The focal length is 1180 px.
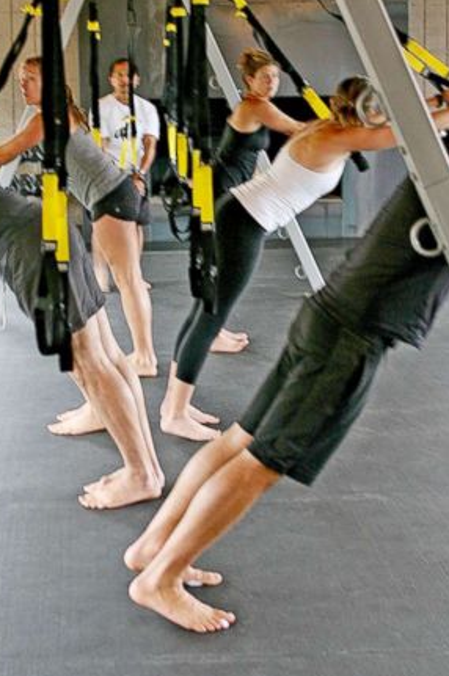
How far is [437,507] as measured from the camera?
12.8 ft

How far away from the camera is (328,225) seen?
9316mm

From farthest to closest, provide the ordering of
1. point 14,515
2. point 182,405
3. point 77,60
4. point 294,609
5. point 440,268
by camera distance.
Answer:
point 77,60 > point 182,405 > point 14,515 > point 294,609 > point 440,268

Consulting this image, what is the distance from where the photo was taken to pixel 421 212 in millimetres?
2653

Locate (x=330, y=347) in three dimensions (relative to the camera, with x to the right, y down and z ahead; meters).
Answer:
(0.24, 0.02, 2.68)

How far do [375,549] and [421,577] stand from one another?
218 millimetres

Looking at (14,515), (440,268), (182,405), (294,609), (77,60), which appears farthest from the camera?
(77,60)

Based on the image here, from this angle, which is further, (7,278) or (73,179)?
(73,179)

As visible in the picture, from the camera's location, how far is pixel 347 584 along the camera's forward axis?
3.35 metres

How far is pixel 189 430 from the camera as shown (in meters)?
4.53

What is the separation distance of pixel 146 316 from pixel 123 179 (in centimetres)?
91

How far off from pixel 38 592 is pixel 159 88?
6.10 metres

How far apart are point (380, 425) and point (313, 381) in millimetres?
2128

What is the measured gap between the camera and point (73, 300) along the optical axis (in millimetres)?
3326

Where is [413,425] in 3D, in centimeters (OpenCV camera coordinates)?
(74, 34, 477)

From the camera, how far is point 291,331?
2.79 meters

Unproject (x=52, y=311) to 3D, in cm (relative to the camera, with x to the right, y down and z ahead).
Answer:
(-41, -6, 282)

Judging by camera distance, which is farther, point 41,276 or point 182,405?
point 182,405

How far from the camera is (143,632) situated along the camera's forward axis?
3066mm

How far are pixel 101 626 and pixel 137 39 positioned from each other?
21.0 ft

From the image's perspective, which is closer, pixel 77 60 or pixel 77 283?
pixel 77 283

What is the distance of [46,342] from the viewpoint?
113 inches

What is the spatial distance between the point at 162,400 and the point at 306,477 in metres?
2.39
